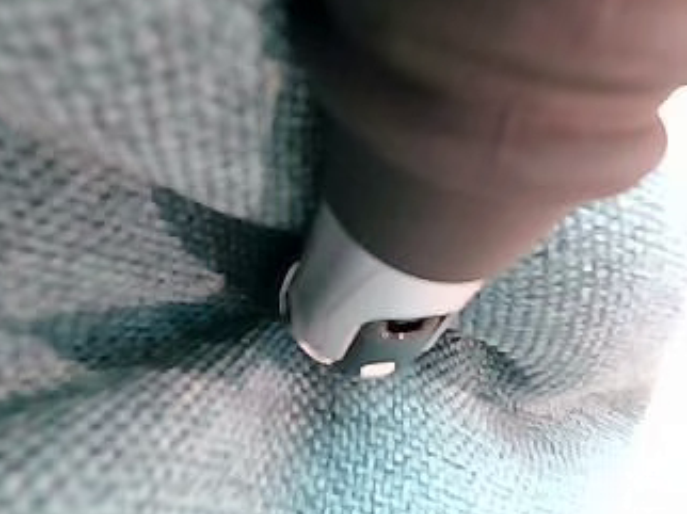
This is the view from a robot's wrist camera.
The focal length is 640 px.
Is the point at (436, 50) at a shallower depth than the point at (551, 333)? Reply YES or NO.
Answer: YES
Is the point at (513, 3) at a shallower depth than the point at (188, 500)? Reply YES or NO.
Answer: YES
Is the point at (22, 11) at a shallower depth than the point at (35, 352)? Reply YES or NO.
Answer: YES
For this image, determine the depth of the point at (43, 135).
Answer: 77 mm
Could you tell me how far apart the point at (513, 3) and the point at (436, 50) really are?
Answer: 9 mm
What is the true 3D distance from the point at (22, 11) to the point at (43, 135)?
Answer: 17 mm
How far from the point at (35, 352) is the point at (188, 500)?
Answer: 31 mm
